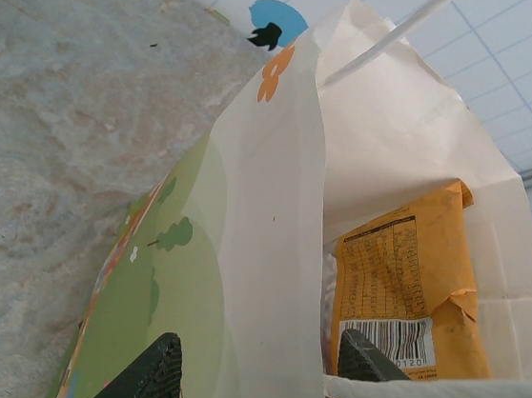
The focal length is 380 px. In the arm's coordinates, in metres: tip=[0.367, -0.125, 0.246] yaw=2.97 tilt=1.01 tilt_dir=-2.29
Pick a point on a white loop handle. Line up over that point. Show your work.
White loop handle: pixel (447, 396)
Where the gripper would land: (260, 350)
Offset right in the image ≈ -0.001 m
Offset up in the image ≈ -0.007 m
Image right, in the arm's axes = (cos(yaw), sin(yaw)) = (cos(2.97), sin(2.97)) = (-0.985, 0.171)
Image up, in the arm's axes = (-sin(yaw), cos(yaw)) = (-0.171, -0.985)
Move = offset right × image right + offset up × image up = -0.001 × (-0.985, 0.171) + (-0.007) × (-0.171, -0.985) = (0.002, 0.007) m
New position = tip + move = (0.367, -0.125) + (0.002, 0.007) = (0.369, -0.118) m
Length of the move = √(0.002² + 0.007²) = 0.007 m
Lined up to begin with (within 0.02 m)? 0.007 < 0.02, so yes
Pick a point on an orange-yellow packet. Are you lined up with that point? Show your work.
Orange-yellow packet: pixel (398, 277)
Where the gripper would land: (260, 350)
Offset right in the image ≈ 0.111 m
Offset up in the image ≈ 0.033 m
Image right, in the arm's axes = (cos(yaw), sin(yaw)) = (cos(2.97), sin(2.97)) = (-0.985, 0.171)
Image up, in the arm's axes = (-sin(yaw), cos(yaw)) = (-0.171, -0.985)
Move = offset right × image right + offset up × image up = 0.111 × (-0.985, 0.171) + 0.033 × (-0.171, -0.985) = (-0.115, -0.014) m
New position = tip + move = (0.367, -0.125) + (-0.115, -0.014) = (0.252, -0.139) m
Length of the move = √((-0.115)² + (-0.014)²) = 0.116 m
Lined up (within 0.02 m)? 0.116 ≥ 0.02, so no
